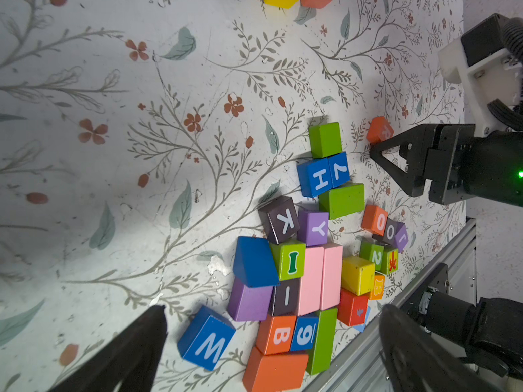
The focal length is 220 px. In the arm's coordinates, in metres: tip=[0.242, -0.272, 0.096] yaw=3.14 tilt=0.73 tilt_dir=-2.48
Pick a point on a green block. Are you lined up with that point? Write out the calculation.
Green block: pixel (341, 202)
Spot straight below the gripper: (210, 253)
Gap right in the picture: about 0.137 m
Gap up in the picture: about 0.031 m
Picture right, in the arm's axes = (cos(yaw), sin(yaw)) = (cos(3.14), sin(3.14)) = (-1.000, 0.002)
Picture up, in the arm's axes = (-sin(yaw), cos(yaw)) = (-0.002, -1.000)
Move = gap right * picture right + gap up * picture up = 0.137 * (-1.000, 0.002) + 0.031 * (-0.002, -1.000) = (-0.137, -0.031) m
Target = tip + move = (0.242, -0.272) + (-0.137, -0.031) = (0.105, -0.303) m
Distance to move = sqrt((-0.137)^2 + (-0.031)^2) = 0.140 m
Lined up (within 0.02 m)? 0.140 >= 0.02, so no
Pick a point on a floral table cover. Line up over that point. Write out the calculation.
Floral table cover: pixel (150, 100)
Spot straight below the gripper: (210, 253)
Gap right in the picture: about -0.038 m
Gap up in the picture: about 0.104 m
Picture right, in the arm's axes = (cos(yaw), sin(yaw)) = (cos(3.14), sin(3.14)) = (-1.000, 0.002)
Picture up, in the arm's axes = (-sin(yaw), cos(yaw)) = (-0.002, -1.000)
Move = gap right * picture right + gap up * picture up = -0.038 * (-1.000, 0.002) + 0.104 * (-0.002, -1.000) = (0.038, -0.104) m
Target = tip + move = (0.242, -0.272) + (0.038, -0.104) = (0.280, -0.376) m
Distance to move = sqrt(0.038^2 + (-0.104)^2) = 0.111 m
Already lined up (within 0.02 m)? 0.111 >= 0.02, so no
